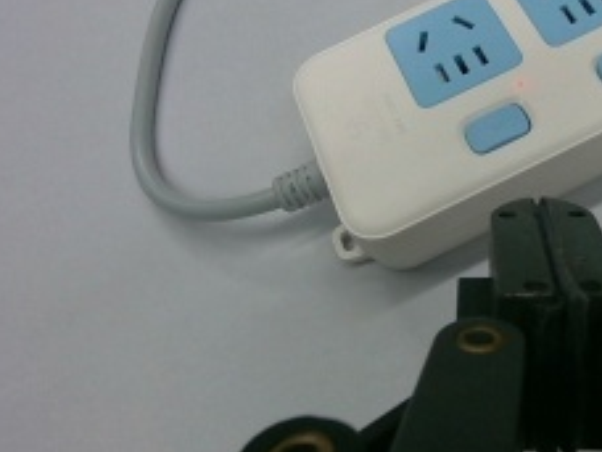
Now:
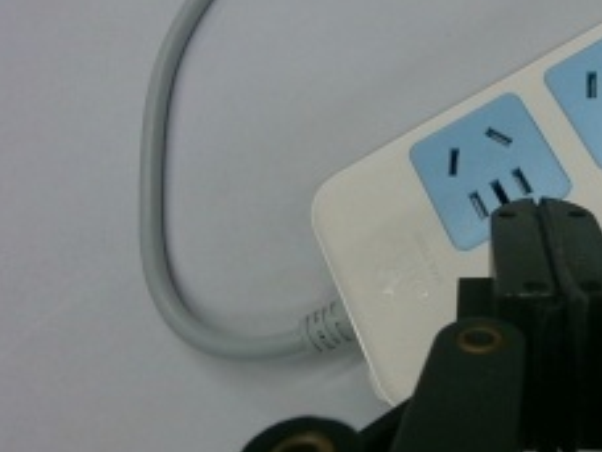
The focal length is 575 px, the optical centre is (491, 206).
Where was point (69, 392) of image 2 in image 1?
[44, 265]
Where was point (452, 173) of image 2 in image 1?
[421, 50]
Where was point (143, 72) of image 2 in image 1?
[149, 1]
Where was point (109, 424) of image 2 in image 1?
[80, 291]
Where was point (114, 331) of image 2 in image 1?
[95, 212]
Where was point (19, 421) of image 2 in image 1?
out of view
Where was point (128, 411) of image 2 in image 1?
[99, 280]
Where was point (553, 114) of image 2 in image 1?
[510, 6]
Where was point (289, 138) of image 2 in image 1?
[277, 53]
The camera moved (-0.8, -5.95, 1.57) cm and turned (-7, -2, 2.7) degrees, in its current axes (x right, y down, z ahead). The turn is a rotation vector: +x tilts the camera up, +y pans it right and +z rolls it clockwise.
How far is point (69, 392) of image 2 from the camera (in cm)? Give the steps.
Match in image 1: (44, 265)
Lens distortion: small
With the camera's turn undone = (44, 265) rotated by (7, 2, -2.7) degrees = (80, 214)
Parallax in y = 214 - 392 = -178 px
Pixels from centre = 214 - 206 = 8 px
Depth = (focal length * move down - pixels from centre * move ahead) / parallax = (575 * (-5.95) - 8 * 1.57) / (-178) = (-3421.25 - 12.56) / (-178) = -3433.81 / (-178) = 19.3 cm
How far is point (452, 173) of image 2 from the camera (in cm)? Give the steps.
Match in image 1: (421, 50)
Lens distortion: small
With the camera's turn undone = (421, 50) rotated by (7, 2, -2.7) degrees = (430, -24)
Parallax in y = -24 - 173 = -197 px
Pixels from centre = -24 - 206 = -230 px
Depth = (focal length * move down - pixels from centre * move ahead) / parallax = (575 * (-5.95) - (-230) * 1.57) / (-197) = (-3421.25 - (-361.1)) / (-197) = -3060.15 / (-197) = 15.5 cm
